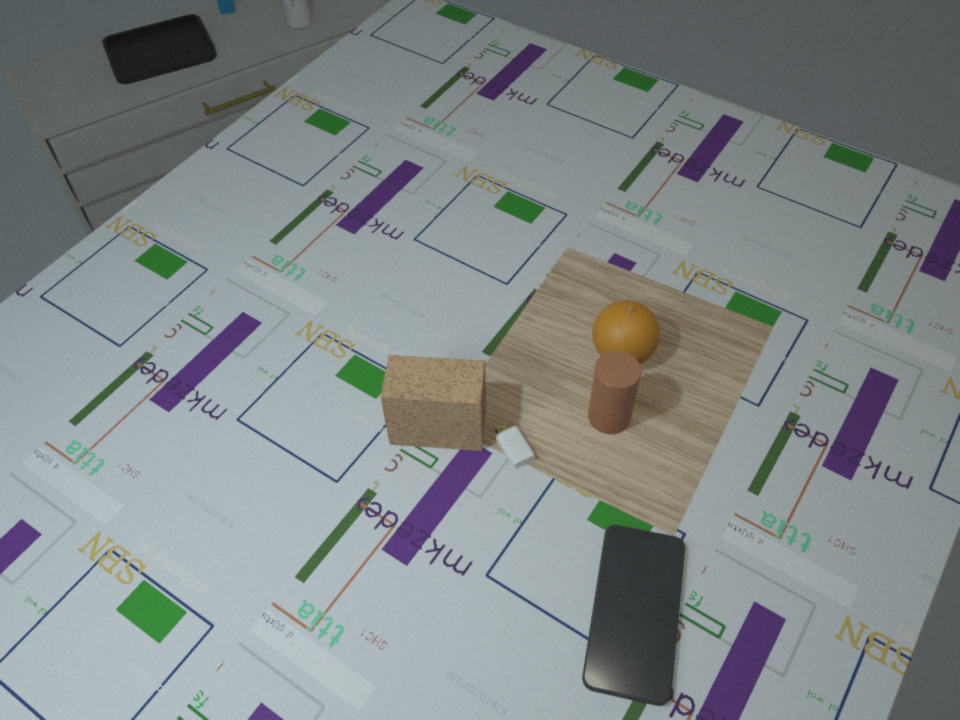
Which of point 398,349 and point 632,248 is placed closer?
point 398,349

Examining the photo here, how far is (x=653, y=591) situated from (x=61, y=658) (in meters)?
0.528

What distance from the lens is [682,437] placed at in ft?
2.942

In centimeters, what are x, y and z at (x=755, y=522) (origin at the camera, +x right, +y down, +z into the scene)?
(26.4, 15.6, 83.9)

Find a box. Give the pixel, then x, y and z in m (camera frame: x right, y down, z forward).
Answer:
[434,402], at (-0.043, 0.040, 0.826)

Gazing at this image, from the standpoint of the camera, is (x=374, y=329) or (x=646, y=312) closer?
(x=646, y=312)

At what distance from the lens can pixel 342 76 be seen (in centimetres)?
127.3

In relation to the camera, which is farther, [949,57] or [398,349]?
[949,57]

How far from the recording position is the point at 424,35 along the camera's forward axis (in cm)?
133.1

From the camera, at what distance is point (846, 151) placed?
3.796 ft

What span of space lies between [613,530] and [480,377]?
7.55 inches

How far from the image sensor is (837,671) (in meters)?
0.754

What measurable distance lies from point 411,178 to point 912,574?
0.732 m

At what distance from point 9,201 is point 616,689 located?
213.0 centimetres

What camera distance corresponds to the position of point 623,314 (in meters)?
0.910

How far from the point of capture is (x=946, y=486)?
859 millimetres

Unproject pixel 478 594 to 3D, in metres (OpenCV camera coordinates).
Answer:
(-0.001, 0.214, 0.800)

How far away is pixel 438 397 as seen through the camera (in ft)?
2.708

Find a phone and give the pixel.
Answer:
(635, 616)
